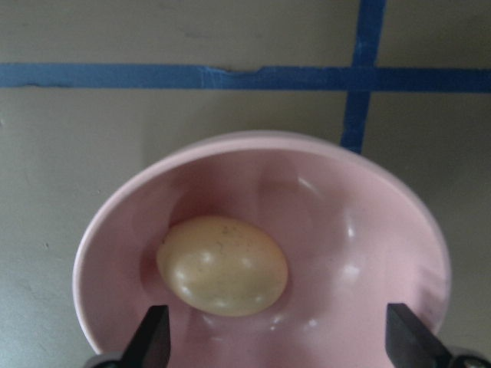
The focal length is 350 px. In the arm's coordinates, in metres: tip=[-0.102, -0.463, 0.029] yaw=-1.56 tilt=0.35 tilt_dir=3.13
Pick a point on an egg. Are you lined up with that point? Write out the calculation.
Egg: pixel (219, 262)
Spot straight below the gripper: (271, 267)
Gap right in the picture ≈ -0.024 m
Gap up in the picture ≈ 0.029 m
Picture right, in the arm's axes = (cos(yaw), sin(yaw)) = (cos(-1.56), sin(-1.56)) = (0.011, -1.000)
Picture up, in the arm's axes = (-sin(yaw), cos(yaw)) = (1.000, 0.011)
Move = gap right × picture right + gap up × picture up = -0.024 × (0.011, -1.000) + 0.029 × (1.000, 0.011) = (0.029, 0.024) m
New position = tip + move = (-0.102, -0.463) + (0.029, 0.024) = (-0.073, -0.439) m
Length of the move = √(0.029² + 0.024²) = 0.038 m
Lined up (within 0.02 m)? 0.038 ≥ 0.02, so no
